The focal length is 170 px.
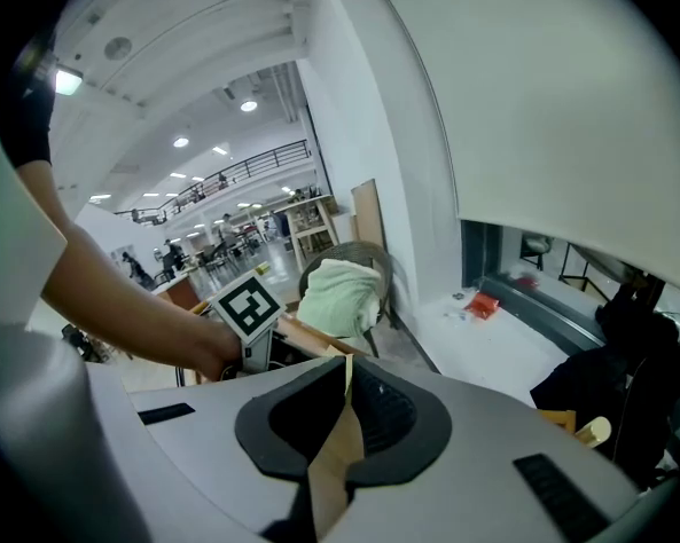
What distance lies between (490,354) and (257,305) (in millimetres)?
658

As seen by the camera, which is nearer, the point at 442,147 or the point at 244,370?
the point at 244,370

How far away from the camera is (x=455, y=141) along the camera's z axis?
445 millimetres

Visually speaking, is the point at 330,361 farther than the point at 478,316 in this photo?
No

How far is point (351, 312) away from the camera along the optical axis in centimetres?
65.9

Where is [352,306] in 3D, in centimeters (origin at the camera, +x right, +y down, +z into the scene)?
(4.9, 13.8, 67.2)

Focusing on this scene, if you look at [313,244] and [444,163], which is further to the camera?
[313,244]

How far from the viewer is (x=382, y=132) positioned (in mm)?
540

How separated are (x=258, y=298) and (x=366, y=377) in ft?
0.510

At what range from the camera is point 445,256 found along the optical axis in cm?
66.2

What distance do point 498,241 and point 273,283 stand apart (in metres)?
2.219

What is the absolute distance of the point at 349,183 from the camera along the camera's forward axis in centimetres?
147.0

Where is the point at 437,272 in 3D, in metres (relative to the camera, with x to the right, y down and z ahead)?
(0.421, 0.002, 0.686)

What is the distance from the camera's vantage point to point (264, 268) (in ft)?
1.604

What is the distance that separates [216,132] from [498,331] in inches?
255.71

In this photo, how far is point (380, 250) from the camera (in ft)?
2.920

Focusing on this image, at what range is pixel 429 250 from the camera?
2.125 feet

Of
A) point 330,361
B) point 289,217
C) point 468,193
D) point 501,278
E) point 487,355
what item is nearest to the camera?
point 330,361

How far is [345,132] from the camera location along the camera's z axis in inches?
39.67

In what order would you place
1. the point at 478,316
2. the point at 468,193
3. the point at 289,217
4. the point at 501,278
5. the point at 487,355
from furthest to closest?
the point at 289,217 > the point at 501,278 > the point at 478,316 > the point at 468,193 > the point at 487,355

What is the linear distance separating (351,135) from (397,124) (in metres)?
0.583

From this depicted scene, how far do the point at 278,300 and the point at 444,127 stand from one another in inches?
30.10

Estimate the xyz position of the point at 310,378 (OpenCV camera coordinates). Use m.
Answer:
(-0.015, 0.052, 0.075)
